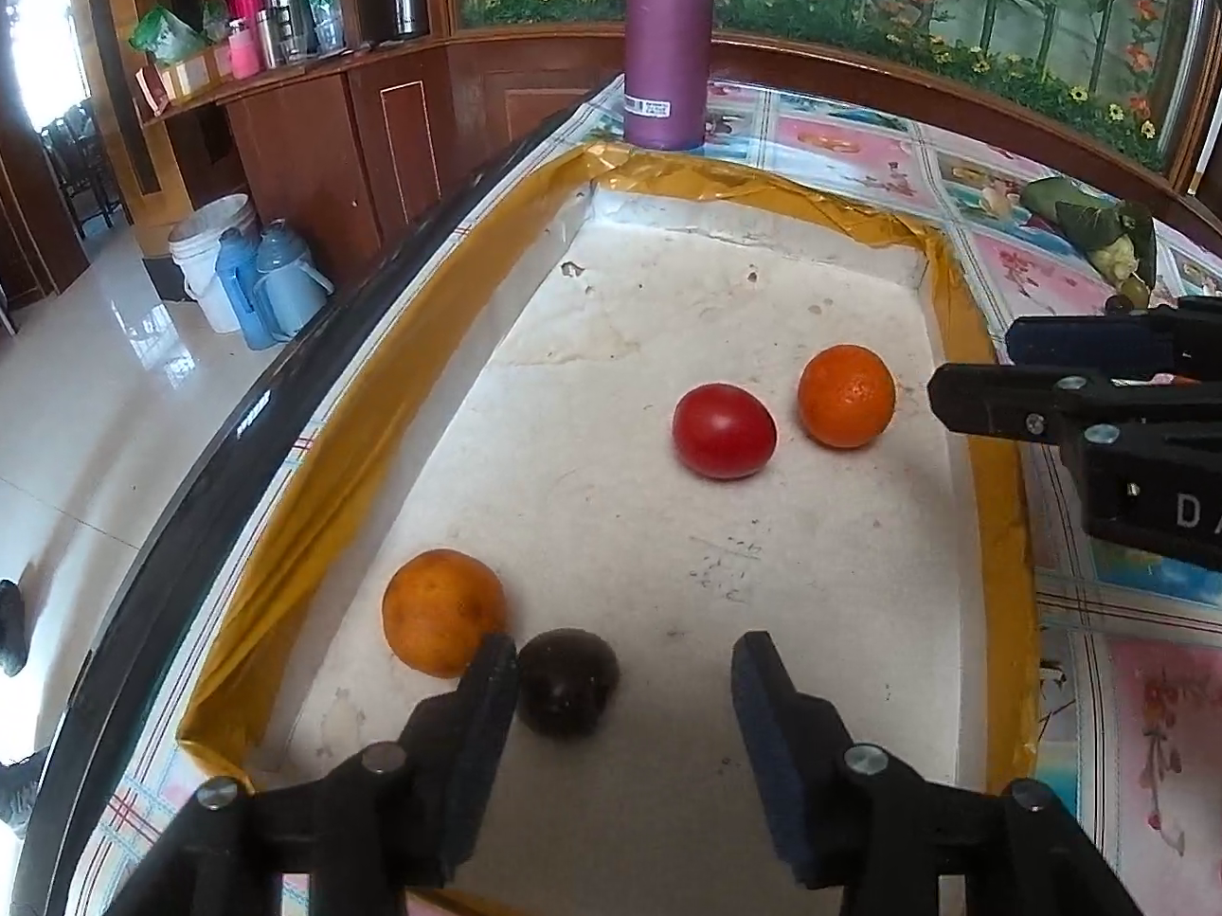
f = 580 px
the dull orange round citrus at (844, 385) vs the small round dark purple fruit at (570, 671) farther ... the dull orange round citrus
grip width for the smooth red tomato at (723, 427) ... 1.3 inches
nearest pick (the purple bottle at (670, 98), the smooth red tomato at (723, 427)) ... the smooth red tomato
